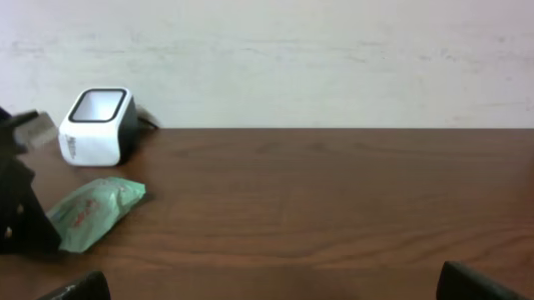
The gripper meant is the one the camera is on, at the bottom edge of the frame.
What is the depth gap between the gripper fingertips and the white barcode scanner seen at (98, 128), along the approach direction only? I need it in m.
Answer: 0.375 m.
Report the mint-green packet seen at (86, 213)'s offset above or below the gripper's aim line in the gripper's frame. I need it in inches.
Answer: Down 4.1 in.
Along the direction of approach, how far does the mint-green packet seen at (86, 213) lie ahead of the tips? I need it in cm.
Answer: 22.0 cm.
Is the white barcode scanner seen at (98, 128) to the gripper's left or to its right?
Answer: Left.
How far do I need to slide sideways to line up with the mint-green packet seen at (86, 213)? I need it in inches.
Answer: Left 7.5 in.
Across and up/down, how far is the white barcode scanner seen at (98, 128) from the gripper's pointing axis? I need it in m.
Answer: Left 0.241 m; down 0.056 m.
